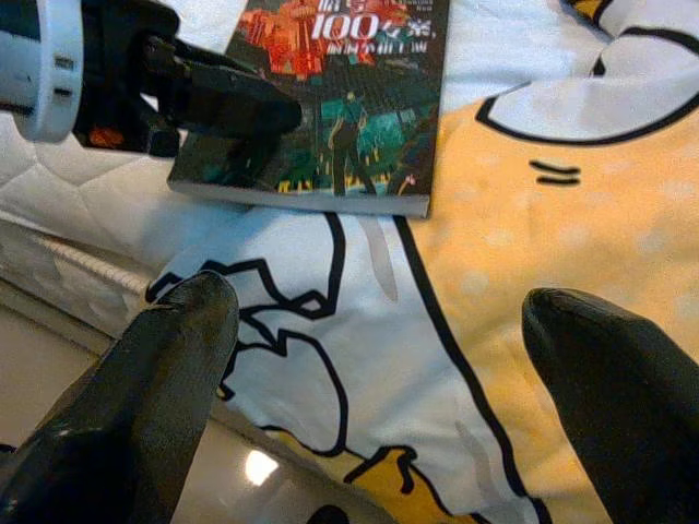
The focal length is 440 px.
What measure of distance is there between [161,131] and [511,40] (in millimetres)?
236

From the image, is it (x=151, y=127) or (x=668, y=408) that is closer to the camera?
(x=668, y=408)

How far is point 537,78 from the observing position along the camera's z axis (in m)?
0.266

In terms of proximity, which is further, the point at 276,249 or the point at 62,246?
the point at 62,246

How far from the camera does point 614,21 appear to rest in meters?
0.276

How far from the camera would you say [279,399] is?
27.4 centimetres

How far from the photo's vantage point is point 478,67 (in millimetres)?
274

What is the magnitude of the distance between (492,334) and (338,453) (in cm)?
12.6

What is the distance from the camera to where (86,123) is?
16.9 centimetres

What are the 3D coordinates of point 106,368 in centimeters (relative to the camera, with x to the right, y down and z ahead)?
(-3.5, 1.6, 6.4)

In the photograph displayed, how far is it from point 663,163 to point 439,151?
10.1 cm

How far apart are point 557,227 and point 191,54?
0.182 metres

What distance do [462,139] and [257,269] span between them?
5.06 inches

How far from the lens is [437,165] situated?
22.9 cm

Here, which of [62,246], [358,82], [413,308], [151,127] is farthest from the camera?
[62,246]

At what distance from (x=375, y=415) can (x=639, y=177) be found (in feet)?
0.562

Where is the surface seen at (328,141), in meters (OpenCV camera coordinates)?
(-0.012, -0.064, 0.240)

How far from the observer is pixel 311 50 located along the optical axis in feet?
0.905

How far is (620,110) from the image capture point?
22.3 cm

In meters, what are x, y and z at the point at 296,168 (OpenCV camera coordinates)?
(-0.029, -0.048, 0.235)

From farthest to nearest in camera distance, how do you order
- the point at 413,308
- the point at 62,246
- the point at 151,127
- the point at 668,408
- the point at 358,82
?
the point at 62,246 → the point at 358,82 → the point at 413,308 → the point at 151,127 → the point at 668,408

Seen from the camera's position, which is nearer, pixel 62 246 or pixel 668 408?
pixel 668 408

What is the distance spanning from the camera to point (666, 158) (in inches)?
7.83
